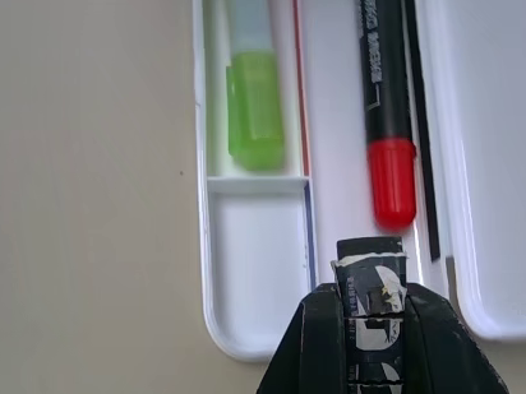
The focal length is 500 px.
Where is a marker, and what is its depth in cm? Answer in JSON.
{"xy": [391, 148], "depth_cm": 18.2}
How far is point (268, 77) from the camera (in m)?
0.171
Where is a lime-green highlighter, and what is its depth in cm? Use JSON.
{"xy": [254, 101], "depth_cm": 17.0}
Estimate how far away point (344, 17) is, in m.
0.197
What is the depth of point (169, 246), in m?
0.176
